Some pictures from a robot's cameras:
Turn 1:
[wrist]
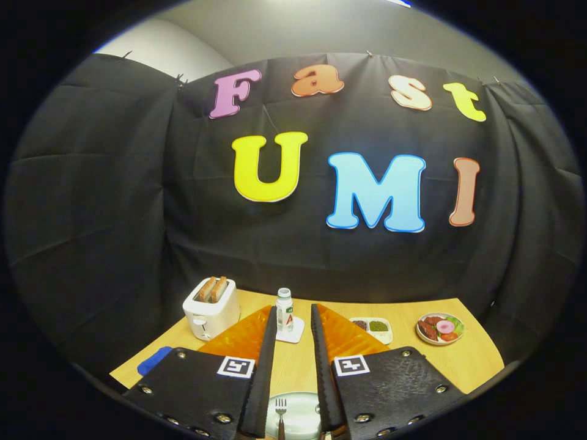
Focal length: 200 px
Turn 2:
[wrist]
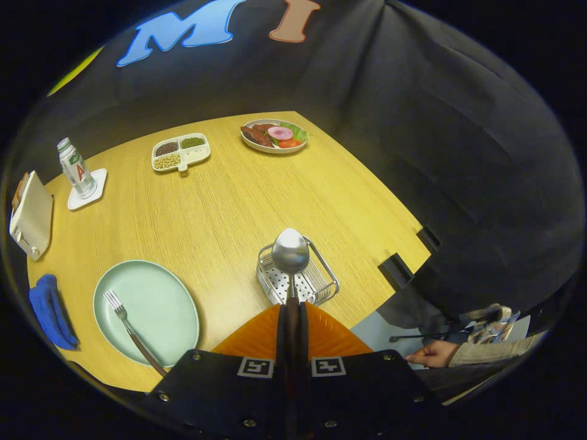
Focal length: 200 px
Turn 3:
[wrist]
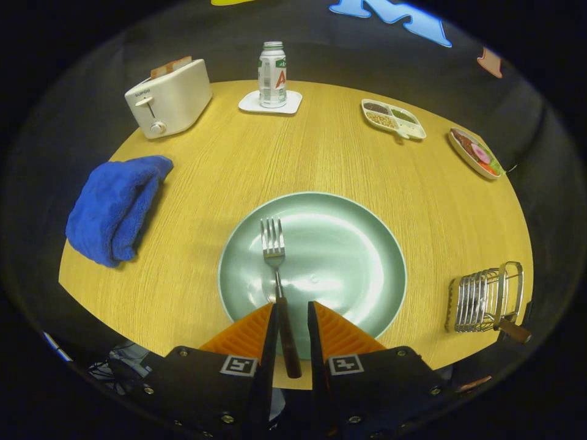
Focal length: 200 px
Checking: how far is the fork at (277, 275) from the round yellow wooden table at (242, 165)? About 7.6 inches
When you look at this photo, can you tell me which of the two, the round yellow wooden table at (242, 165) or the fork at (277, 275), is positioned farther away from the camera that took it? The round yellow wooden table
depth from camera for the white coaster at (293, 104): About 14.6 inches
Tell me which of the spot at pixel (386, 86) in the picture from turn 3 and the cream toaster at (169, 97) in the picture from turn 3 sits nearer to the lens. The cream toaster at (169, 97) in the picture from turn 3
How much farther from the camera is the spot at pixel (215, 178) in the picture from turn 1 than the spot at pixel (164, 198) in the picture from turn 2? 15.4 inches
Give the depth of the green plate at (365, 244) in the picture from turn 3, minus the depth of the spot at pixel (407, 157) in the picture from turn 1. -13.7 inches
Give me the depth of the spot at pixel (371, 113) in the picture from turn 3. About 14.5 inches
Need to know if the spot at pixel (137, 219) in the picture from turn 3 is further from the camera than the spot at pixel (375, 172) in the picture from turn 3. No
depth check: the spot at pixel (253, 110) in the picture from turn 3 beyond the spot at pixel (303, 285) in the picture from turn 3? Yes
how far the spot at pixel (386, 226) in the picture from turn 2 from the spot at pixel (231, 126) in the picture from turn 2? About 23.9 inches
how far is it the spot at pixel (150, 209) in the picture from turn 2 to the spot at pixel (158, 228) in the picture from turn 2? About 2.4 inches
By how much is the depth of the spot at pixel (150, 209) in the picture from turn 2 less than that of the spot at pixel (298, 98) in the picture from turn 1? 11.7 inches
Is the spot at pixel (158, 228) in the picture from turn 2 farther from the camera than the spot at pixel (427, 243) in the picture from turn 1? No
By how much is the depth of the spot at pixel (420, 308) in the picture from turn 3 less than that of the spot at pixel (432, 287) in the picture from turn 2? 25.8 inches
